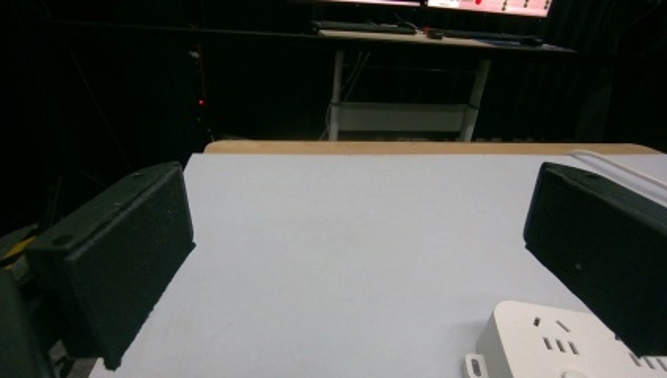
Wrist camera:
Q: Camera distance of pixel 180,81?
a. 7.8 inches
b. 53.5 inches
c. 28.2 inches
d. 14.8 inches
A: b. 53.5 inches
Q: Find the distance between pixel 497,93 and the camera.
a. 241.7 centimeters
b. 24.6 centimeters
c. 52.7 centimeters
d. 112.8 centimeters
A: a. 241.7 centimeters
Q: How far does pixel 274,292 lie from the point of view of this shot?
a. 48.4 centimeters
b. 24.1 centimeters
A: b. 24.1 centimeters
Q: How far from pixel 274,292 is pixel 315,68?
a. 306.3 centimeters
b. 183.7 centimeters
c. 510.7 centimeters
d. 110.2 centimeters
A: b. 183.7 centimeters
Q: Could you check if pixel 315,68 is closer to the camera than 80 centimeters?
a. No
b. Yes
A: a. No
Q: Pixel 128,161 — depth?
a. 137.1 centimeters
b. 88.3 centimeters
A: a. 137.1 centimeters
